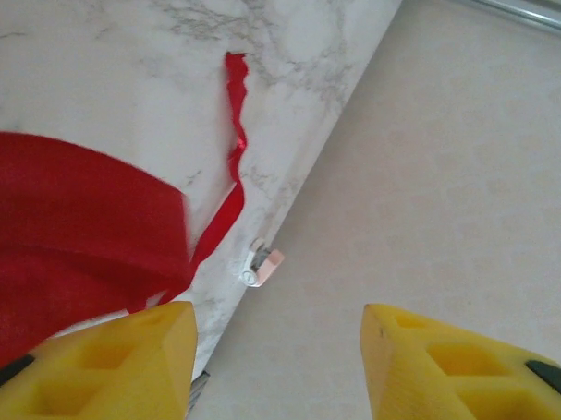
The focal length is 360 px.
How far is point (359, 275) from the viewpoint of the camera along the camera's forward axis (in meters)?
0.550

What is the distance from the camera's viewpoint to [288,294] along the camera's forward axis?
23.25 inches

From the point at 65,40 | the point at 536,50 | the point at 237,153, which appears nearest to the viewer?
the point at 65,40

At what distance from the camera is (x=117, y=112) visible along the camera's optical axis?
6.87 inches

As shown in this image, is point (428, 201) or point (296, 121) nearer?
point (296, 121)

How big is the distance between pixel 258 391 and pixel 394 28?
0.619 m

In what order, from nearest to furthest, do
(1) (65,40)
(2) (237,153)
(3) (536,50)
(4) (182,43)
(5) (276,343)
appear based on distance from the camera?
(1) (65,40) < (4) (182,43) < (2) (237,153) < (3) (536,50) < (5) (276,343)

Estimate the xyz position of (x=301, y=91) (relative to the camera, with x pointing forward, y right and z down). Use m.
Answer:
(0.347, 0.020, -0.114)

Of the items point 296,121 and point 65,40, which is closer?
point 65,40

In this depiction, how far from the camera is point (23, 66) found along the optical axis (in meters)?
0.128

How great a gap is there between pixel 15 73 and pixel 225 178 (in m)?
0.189

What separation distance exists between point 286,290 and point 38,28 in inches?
20.22

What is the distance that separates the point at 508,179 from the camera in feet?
1.563

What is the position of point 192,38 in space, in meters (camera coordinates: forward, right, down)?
(0.191, -0.047, -0.092)

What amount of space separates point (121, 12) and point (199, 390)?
651mm

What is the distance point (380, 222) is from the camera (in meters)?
0.535

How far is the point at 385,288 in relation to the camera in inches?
21.19

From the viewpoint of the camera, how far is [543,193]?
46.4 centimetres

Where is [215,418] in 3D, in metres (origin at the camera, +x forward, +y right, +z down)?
(0.659, -0.119, 0.384)

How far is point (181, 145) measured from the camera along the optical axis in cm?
23.1

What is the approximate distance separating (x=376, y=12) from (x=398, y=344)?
1.394 ft

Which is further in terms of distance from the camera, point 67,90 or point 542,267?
point 542,267

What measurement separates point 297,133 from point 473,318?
356 mm
